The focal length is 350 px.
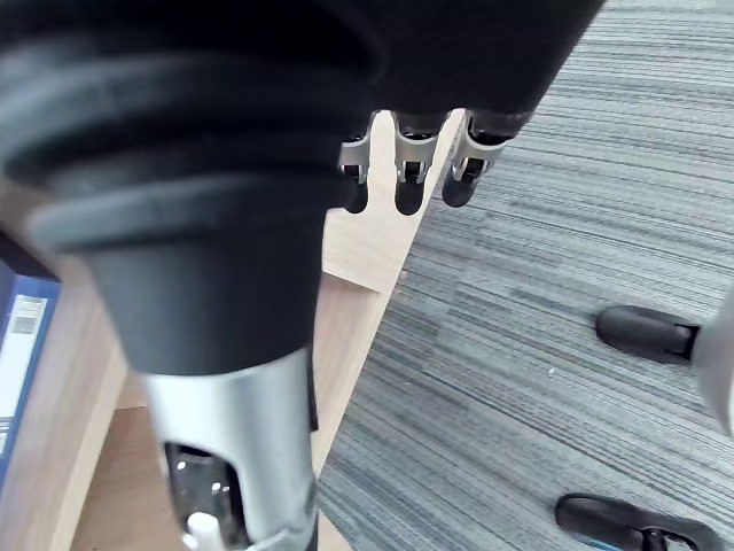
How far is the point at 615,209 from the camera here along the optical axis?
1.755 feet

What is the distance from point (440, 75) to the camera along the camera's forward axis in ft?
0.22

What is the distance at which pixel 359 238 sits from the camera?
0.51 metres

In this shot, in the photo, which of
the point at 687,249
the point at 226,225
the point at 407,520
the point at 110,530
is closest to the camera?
the point at 226,225

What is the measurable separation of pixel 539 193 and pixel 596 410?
35.5 centimetres

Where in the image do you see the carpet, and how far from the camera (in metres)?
(552, 287), 0.559 metres

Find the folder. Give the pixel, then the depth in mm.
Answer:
[17, 344], 316 mm

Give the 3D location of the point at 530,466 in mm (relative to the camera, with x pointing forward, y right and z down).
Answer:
(533, 268, 275)

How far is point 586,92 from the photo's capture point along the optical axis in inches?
22.76

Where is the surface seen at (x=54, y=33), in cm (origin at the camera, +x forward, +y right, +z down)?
(4.0, -3.6, -3.0)

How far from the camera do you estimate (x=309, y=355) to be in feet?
0.23

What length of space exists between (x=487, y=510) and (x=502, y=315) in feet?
1.03

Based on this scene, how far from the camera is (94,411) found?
0.935 feet

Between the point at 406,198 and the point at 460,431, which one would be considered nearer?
the point at 406,198

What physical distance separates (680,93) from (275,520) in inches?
30.00

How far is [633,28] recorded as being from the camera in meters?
0.56

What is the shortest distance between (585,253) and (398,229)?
0.30m

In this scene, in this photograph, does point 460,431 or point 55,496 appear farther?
point 460,431

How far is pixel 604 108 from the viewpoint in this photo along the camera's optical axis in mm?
562
